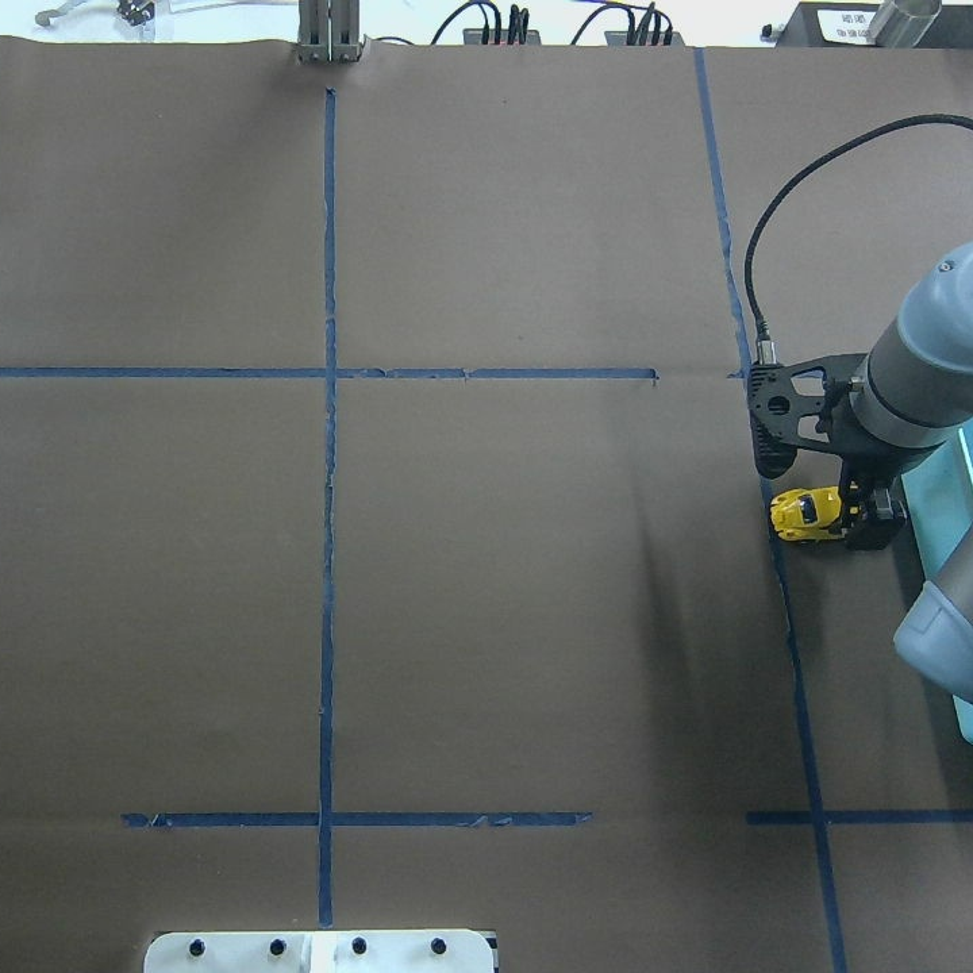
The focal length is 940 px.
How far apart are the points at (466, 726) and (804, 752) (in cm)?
27.9
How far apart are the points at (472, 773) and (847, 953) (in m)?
0.31
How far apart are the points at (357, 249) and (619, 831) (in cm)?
58.5
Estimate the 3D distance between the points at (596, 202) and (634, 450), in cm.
28.0
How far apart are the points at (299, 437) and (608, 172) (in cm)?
43.8
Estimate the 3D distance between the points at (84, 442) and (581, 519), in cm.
45.9
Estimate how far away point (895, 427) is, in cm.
62.3
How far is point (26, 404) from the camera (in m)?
0.89
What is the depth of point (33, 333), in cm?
90.9
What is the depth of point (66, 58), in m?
1.03
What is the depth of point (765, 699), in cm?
79.3
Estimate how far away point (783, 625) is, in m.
0.82
